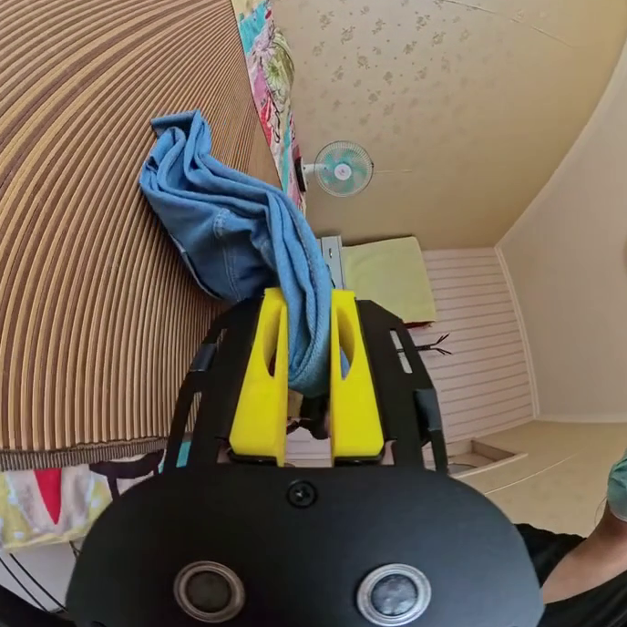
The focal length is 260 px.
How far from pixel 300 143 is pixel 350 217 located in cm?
94.4

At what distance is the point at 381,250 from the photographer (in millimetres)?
2596

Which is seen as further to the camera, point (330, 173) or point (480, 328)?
point (480, 328)

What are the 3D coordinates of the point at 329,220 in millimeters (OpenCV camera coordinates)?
(153, -890, 2359)

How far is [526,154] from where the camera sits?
4.931 feet

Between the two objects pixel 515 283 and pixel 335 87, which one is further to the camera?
pixel 515 283

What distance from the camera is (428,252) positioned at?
2940mm

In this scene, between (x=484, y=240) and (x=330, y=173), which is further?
(x=484, y=240)

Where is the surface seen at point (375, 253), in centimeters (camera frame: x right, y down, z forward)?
(64.3, -61.6, 259.3)

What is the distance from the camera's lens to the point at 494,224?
8.078 ft

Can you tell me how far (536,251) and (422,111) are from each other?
2.136 meters

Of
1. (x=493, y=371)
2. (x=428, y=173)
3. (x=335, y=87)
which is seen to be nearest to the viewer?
(x=335, y=87)

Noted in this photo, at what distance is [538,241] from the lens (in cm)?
216.3

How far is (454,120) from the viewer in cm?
133.8

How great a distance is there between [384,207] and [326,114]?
3.577ft

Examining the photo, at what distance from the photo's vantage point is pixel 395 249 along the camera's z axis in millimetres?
2588

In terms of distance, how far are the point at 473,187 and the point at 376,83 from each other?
4.596 ft

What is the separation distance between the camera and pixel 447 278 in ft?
9.345

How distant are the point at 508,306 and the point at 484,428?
59.63 inches

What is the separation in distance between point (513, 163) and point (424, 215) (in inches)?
40.66

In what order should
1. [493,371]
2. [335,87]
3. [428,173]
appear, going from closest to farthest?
[335,87] < [428,173] < [493,371]

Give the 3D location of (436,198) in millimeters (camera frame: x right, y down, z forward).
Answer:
(1164, -1073, 2119)

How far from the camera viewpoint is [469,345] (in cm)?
261.4
